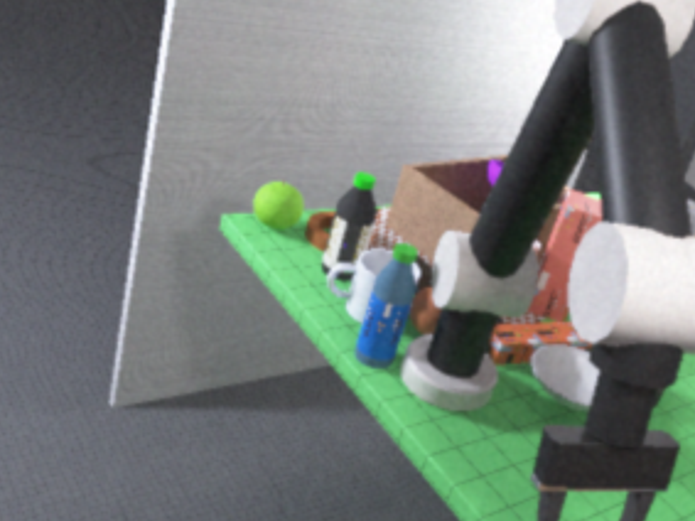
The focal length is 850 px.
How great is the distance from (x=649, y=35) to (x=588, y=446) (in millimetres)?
368

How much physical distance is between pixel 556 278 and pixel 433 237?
0.224 metres

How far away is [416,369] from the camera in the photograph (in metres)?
1.104

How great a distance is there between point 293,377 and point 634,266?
5.141 feet

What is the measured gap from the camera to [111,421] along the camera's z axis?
1.872 meters

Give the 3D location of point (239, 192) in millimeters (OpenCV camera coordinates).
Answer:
(-212, -136, 1765)

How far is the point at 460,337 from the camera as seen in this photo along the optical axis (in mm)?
1074

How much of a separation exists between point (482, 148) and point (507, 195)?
3.722 ft

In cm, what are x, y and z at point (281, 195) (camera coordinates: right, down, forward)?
(-10.1, -10.3, 137.4)

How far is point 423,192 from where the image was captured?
1.433 m

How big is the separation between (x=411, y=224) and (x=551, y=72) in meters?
0.633

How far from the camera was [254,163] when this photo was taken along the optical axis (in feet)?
5.722

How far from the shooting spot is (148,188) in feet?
5.436

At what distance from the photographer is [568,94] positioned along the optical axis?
842 mm

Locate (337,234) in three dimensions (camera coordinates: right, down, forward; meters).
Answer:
(-0.013, -0.039, 1.290)

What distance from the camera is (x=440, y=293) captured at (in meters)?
1.059

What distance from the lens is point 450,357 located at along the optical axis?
1092 millimetres
